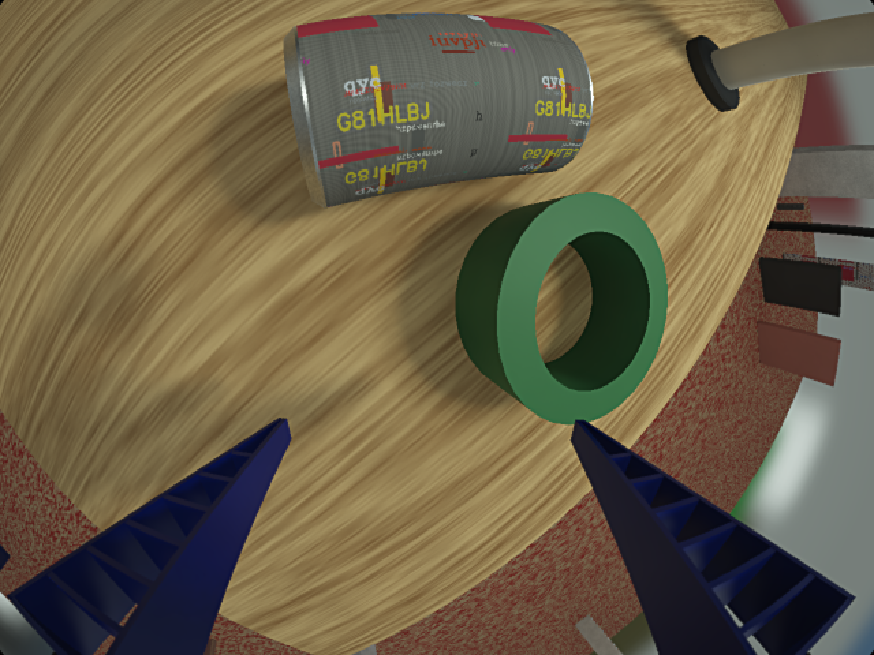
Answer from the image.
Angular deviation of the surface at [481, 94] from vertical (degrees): 65
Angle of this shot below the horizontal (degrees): 70
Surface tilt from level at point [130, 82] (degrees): 0
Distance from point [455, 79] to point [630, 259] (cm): 12
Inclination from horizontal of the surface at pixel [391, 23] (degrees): 27
